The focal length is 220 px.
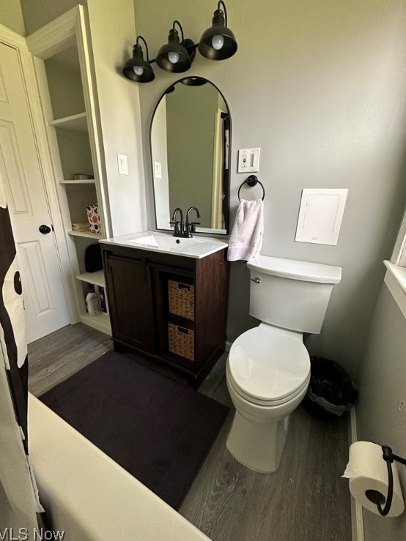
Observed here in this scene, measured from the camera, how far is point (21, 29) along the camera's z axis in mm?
1449

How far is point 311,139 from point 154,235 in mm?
1207

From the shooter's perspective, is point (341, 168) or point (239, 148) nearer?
point (341, 168)

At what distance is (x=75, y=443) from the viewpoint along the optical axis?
0.63 m

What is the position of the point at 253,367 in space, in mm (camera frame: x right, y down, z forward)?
(237, 450, 1014)

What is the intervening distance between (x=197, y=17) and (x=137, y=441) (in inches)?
94.6

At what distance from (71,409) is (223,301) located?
45.0 inches

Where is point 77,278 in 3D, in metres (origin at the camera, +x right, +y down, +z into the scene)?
(-1.15, 0.07, 1.99)

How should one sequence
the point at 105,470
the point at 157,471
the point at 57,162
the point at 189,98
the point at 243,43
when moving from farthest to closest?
the point at 57,162, the point at 189,98, the point at 243,43, the point at 157,471, the point at 105,470

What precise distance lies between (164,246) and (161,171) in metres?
0.60

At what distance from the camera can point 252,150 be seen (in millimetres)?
1318

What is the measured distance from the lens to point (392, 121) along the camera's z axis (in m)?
1.01

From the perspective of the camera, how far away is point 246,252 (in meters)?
1.38

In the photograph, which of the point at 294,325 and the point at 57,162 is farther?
the point at 57,162

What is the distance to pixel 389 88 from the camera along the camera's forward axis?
0.98 m

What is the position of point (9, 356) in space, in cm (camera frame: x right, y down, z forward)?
(-37, 16, 42)

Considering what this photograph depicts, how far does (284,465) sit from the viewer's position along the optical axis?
1042mm

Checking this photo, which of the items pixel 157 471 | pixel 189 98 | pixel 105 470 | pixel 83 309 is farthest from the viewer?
pixel 83 309

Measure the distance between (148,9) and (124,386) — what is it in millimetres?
2457

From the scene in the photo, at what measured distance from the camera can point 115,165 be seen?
153 centimetres

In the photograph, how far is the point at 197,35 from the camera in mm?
1297

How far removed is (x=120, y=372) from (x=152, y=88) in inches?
80.3

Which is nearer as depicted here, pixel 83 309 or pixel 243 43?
pixel 243 43
